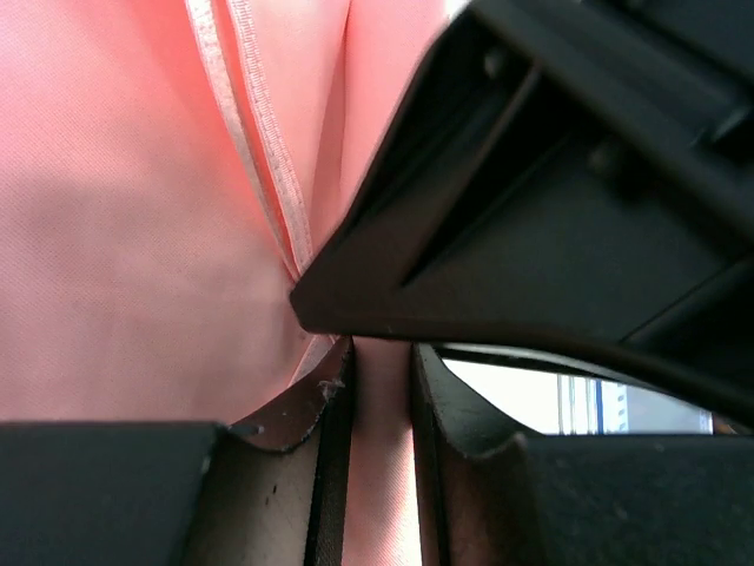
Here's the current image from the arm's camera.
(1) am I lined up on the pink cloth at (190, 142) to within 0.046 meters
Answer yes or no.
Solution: No
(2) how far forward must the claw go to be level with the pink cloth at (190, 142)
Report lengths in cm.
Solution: About 2.1 centimeters
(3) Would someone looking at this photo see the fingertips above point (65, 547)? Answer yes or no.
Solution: Yes
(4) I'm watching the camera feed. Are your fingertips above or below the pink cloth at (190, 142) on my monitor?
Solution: Below
